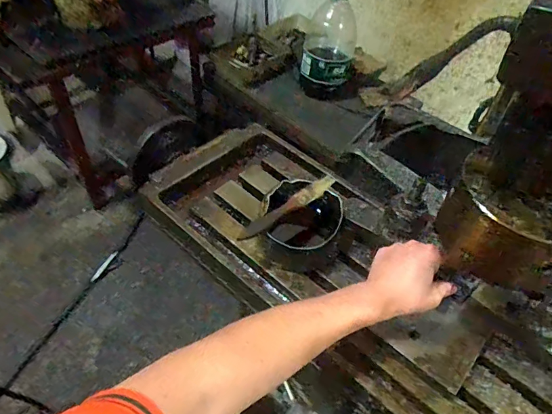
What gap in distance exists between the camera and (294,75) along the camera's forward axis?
1.744 m

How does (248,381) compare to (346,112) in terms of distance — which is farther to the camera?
(346,112)

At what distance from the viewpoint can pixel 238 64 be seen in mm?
1718

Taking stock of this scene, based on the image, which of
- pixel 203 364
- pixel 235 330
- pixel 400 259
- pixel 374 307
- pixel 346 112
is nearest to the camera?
pixel 203 364

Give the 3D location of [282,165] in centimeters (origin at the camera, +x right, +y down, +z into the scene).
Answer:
(1.0, -6.6, 67.6)

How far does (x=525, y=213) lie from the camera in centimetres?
35.3

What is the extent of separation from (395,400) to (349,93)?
4.258 ft

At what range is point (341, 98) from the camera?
1.578m

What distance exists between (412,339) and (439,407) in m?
0.072

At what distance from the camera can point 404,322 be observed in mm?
487

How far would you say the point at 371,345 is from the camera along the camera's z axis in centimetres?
47.3

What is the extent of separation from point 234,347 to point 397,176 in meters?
0.411

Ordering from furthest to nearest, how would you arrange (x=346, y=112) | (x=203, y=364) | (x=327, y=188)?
1. (x=346, y=112)
2. (x=327, y=188)
3. (x=203, y=364)

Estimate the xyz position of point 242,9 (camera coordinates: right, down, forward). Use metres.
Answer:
(-0.165, -0.967, 2.079)

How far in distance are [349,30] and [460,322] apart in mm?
1301

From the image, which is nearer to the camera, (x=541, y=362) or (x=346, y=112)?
(x=541, y=362)

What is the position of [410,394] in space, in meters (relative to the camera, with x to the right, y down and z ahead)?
(0.146, 0.203, 0.454)

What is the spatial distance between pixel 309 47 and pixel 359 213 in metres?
1.068

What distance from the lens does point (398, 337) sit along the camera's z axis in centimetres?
47.5

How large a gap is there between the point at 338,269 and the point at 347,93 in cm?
115.3

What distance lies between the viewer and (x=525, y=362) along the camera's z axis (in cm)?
46.3

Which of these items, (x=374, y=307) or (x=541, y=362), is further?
(x=541, y=362)

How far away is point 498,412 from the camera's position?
0.431m
